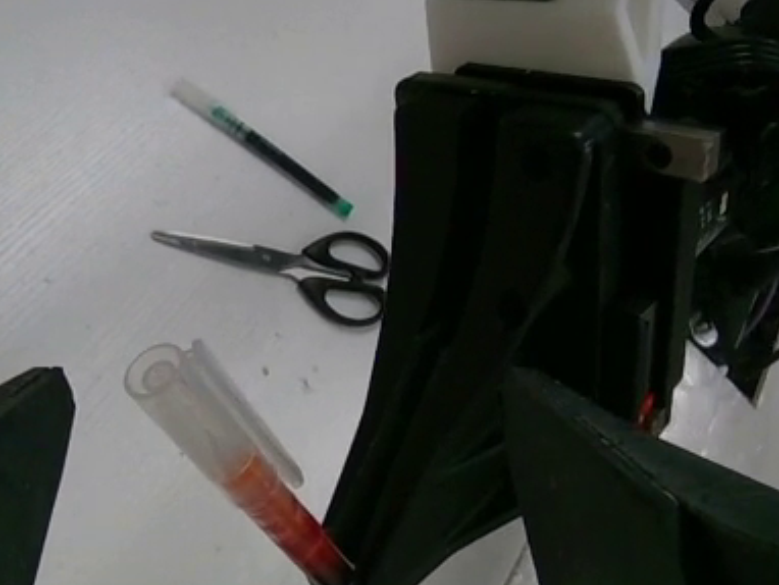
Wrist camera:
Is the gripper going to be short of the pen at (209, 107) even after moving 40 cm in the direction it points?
No.
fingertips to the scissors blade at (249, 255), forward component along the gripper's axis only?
25.1 cm.
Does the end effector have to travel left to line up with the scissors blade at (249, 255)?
Yes.
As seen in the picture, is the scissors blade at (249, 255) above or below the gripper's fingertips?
Above.
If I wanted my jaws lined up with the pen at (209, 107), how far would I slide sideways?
Left: 6.2 cm.
